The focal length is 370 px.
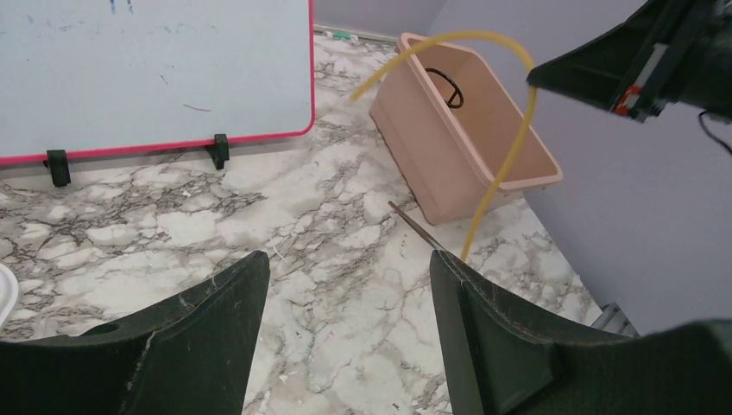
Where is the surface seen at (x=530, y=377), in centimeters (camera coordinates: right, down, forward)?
(2.7, 2.8, 6.3)

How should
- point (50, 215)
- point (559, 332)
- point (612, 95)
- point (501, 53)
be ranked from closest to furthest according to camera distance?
point (559, 332), point (612, 95), point (50, 215), point (501, 53)

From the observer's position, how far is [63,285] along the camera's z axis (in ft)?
1.029

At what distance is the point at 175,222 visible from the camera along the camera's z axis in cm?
39.0

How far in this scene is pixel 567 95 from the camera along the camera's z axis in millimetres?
311

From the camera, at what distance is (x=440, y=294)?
128mm

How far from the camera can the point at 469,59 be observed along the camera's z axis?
679mm

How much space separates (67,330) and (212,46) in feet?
0.993

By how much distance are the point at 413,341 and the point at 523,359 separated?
421 millimetres

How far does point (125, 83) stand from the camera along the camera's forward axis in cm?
35.9

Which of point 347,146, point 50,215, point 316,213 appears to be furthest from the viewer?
point 347,146

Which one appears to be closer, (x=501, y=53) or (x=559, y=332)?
(x=559, y=332)

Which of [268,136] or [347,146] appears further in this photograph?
[347,146]

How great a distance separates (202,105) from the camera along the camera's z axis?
0.411 metres

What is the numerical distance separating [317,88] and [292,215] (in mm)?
263

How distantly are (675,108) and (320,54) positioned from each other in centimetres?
61.1

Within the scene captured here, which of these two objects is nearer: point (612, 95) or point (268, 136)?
point (612, 95)

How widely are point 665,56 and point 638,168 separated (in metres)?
0.503

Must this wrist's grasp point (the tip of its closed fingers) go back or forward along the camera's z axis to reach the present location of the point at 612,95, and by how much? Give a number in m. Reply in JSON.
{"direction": "forward", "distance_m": 0.136}

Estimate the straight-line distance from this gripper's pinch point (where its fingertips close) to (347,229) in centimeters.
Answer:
35.4

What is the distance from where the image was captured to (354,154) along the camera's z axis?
587mm

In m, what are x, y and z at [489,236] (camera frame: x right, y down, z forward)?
(0.212, 0.043, 0.658)

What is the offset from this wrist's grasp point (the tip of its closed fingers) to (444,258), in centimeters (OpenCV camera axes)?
(3.3, -0.3, -1.9)

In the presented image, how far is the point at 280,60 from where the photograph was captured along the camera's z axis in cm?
45.6

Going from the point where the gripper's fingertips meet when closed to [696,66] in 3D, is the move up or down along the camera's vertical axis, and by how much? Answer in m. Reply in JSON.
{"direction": "up", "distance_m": 0.116}

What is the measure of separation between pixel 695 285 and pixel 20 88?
94.5 cm

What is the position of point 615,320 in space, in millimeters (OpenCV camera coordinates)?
(476, 210, 717)
